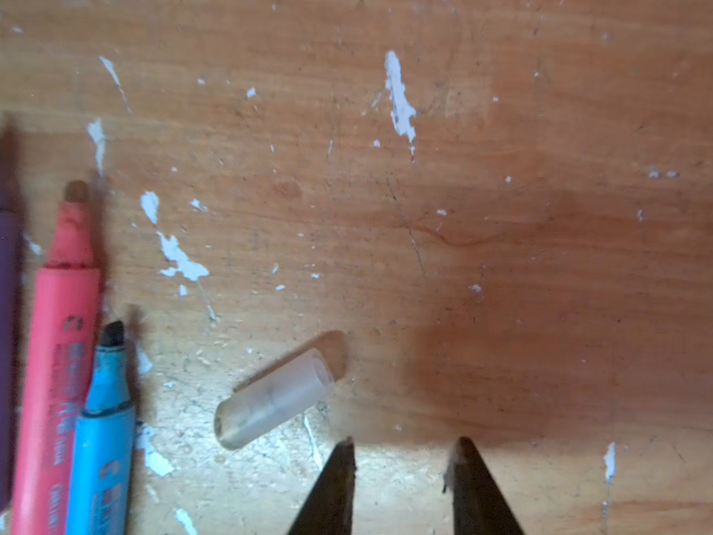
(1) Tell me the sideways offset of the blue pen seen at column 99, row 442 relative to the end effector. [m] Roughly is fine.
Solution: 0.09 left
